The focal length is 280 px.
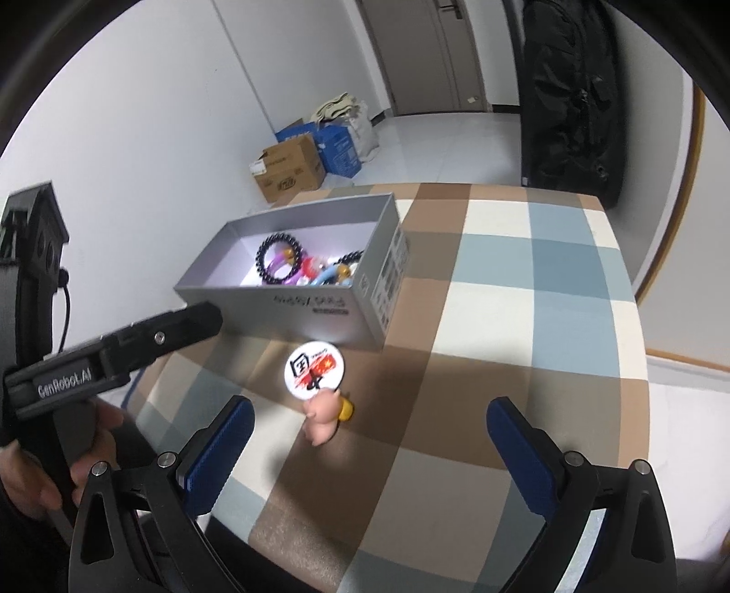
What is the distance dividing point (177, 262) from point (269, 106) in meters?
0.884

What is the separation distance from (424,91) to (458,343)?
2.499 m

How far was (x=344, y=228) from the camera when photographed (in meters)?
0.227

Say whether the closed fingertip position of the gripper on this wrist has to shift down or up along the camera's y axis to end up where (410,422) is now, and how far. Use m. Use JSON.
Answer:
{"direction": "down", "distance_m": 0.022}

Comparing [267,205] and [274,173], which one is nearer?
[274,173]

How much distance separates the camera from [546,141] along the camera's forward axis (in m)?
0.314

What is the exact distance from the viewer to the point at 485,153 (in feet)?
3.985

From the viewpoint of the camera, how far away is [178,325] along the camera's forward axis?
107 mm

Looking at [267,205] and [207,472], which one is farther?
[267,205]

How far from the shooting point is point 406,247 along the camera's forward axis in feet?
0.732

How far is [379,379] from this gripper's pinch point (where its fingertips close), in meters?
0.042

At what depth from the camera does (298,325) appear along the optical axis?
182mm

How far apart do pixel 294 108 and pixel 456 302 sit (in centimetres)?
157.0

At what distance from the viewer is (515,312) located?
0.171 metres

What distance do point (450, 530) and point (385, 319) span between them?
0.134 metres

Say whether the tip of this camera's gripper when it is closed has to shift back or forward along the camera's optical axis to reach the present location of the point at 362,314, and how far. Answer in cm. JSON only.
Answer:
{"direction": "forward", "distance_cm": 2.3}

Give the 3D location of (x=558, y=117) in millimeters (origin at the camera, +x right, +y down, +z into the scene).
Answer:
(268, -288, 262)

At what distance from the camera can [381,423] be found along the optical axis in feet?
0.501

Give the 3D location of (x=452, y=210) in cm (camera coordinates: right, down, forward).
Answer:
(8.0, -10.6, 26.1)

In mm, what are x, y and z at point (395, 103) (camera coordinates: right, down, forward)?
(197, -1866, 1935)

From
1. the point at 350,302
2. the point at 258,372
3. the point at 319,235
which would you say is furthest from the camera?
the point at 319,235

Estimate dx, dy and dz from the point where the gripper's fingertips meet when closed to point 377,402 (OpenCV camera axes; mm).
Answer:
(2, 14, 33)

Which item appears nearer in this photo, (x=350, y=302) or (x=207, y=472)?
(x=207, y=472)

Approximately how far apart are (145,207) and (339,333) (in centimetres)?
100.3

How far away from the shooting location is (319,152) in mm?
1122

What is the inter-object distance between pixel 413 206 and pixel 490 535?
11.48 inches

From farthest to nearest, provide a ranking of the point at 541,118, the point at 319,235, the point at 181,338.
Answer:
the point at 541,118 > the point at 319,235 > the point at 181,338
